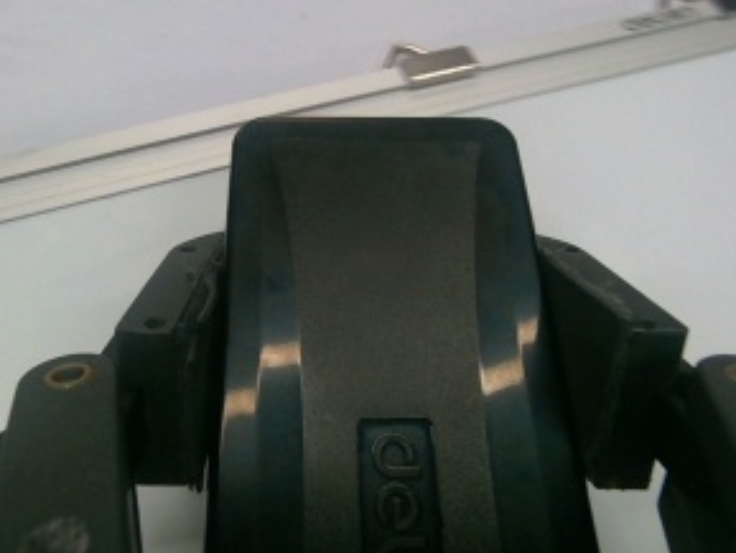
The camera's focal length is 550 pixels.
Input: does the camera sit more than 20 centimeters from point <138, 217>
Output: No
Input: Am I right that the black eraser at pixel <385, 345> is closer to the camera than point <14, 256>, or not?
Output: Yes
Input: If you measured straight from the black eraser at pixel <385, 345> to point <77, 480> with a ruler, what would you get? Use centimetres. Just the number.
Output: 4.0
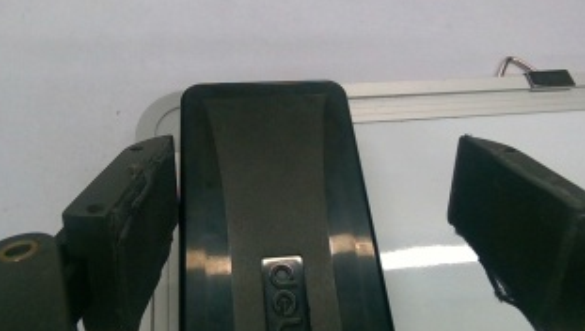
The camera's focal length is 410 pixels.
Input: does the camera sit more than 8 centimeters from the black eraser at pixel <273, 232>
Output: Yes
Input: Am I right that point <345, 14> is closer to the camera than point <245, 286>, or not?
Output: No
Input: If you measured straight from the black eraser at pixel <273, 232> to point <345, 14> with a ruler, what would you get? Use centimetres. Just the number.
Output: 13.0
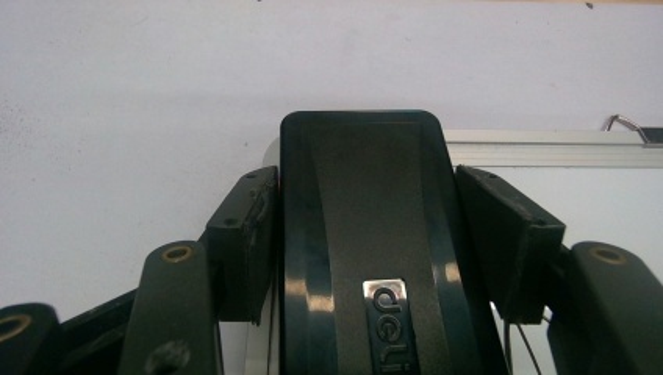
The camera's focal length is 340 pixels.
Input: does the camera sit more than 3.9 centimeters from point <360, 361>
Output: Yes
Input: Am I right that point <250, 275> is closer to the camera than point <619, 242>, or not?
Output: Yes
Input: If you measured straight from point <250, 275> to the black whiteboard eraser at pixel <368, 235> with a ruler, what would you get? Use centimetres. Just the number.
Output: 2.7
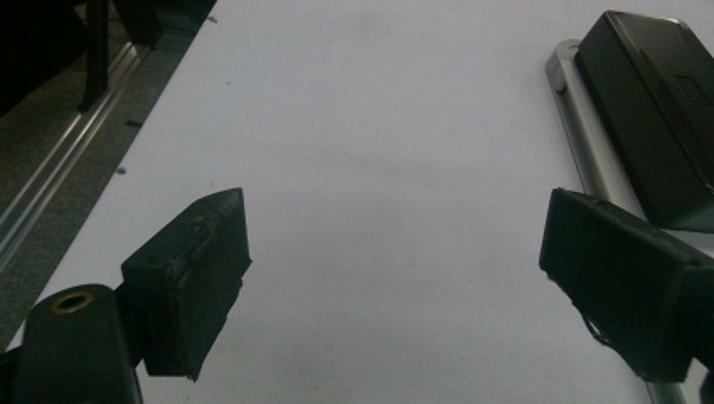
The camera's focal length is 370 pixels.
Input: does the camera sit more than 9 centimeters from point <455, 160>
Output: Yes
Input: Am I right that point <570, 335> is closer to the camera than the eraser at pixel <647, 108>, or not?
Output: Yes
Input: If you measured straight from the eraser at pixel <647, 108> to point <512, 59> with a ruler, what would you get? Use centimetres. Just the number.
Output: 9.0
